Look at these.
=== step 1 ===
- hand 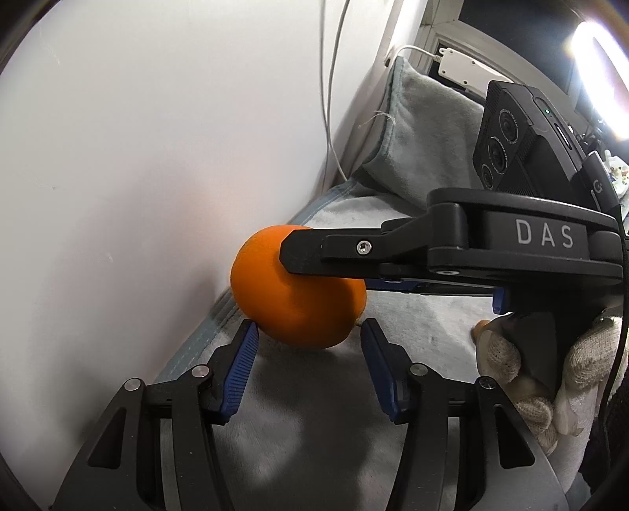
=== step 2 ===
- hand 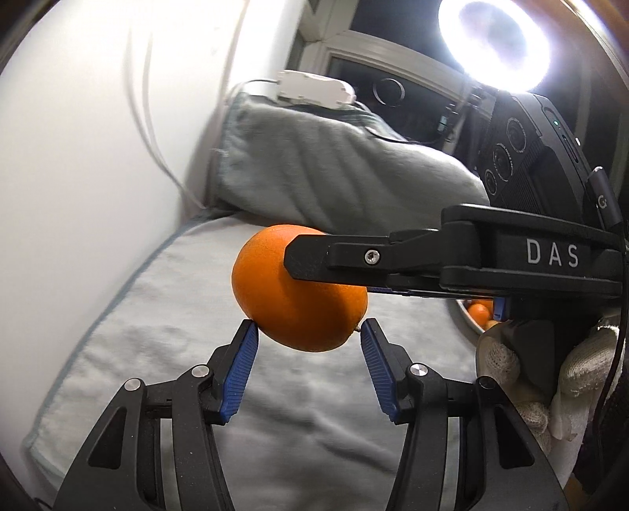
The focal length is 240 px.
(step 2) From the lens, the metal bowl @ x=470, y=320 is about 11.2 inches away.
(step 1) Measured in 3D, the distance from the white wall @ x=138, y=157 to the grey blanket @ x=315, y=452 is 6.3 inches.
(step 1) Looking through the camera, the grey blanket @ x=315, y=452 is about 4.1 inches away.
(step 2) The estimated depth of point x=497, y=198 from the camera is 4.6 inches.
